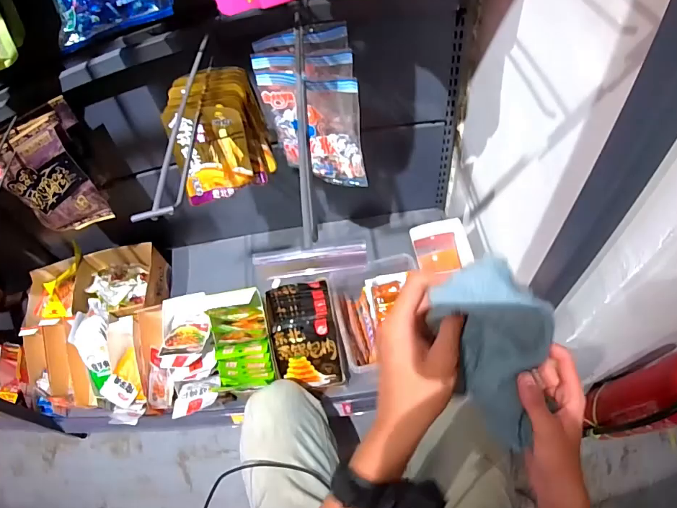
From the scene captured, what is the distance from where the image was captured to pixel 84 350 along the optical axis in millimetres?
805

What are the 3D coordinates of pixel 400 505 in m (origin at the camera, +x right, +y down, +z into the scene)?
(0.046, 0.207, 0.320)

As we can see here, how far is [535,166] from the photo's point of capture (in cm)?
53.1

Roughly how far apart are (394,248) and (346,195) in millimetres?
153

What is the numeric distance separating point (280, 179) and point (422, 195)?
0.312m

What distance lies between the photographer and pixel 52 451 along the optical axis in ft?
3.139

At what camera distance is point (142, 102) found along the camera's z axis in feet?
2.124

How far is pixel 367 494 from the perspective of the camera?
32.6cm

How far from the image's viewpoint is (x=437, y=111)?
74.7cm

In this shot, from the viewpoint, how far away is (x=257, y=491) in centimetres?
58.5

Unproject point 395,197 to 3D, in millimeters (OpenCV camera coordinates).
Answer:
(123, -123, 962)

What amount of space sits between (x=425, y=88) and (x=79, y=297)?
85.2 cm

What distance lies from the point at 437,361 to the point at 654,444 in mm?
867

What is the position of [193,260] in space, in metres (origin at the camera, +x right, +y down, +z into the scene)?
(-0.345, 0.011, 1.007)

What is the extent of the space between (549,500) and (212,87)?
22.66 inches

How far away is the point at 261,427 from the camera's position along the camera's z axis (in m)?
0.657

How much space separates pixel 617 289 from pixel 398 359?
0.229 meters

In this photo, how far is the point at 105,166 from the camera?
0.721 metres
